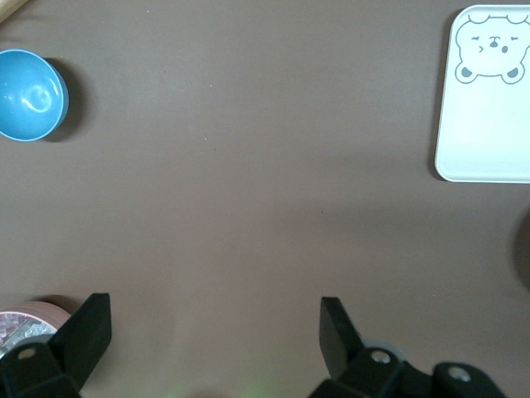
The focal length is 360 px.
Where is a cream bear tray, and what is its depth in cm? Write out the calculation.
Location: (484, 133)
Endpoints: (482, 5), (482, 181)
Apparent span = 181 − 5 = 176 px
Real span ≈ 27.0 cm
Depth = focal length × real span ÷ apparent span = 360 × 27.0 ÷ 176 = 55.2 cm
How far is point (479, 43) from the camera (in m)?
0.541
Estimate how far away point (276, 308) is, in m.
0.639
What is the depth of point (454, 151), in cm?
57.2
